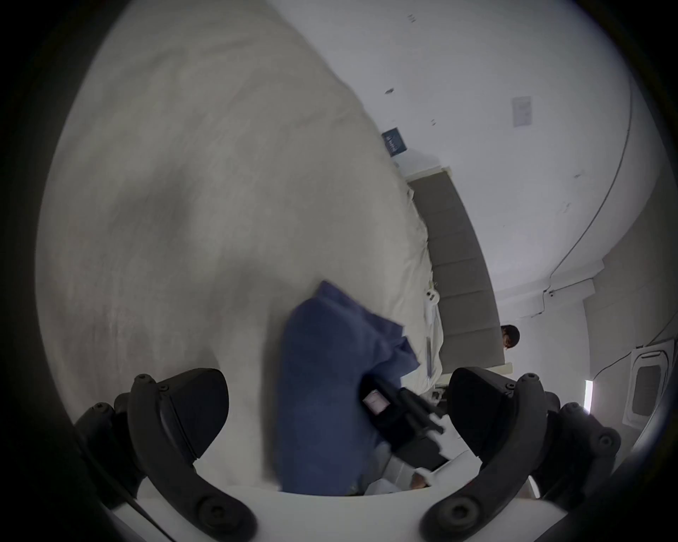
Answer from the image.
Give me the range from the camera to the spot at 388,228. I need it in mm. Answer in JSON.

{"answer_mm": 454}

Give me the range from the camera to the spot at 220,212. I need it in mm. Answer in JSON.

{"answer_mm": 110}

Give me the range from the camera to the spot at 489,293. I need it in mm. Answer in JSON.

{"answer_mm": 694}

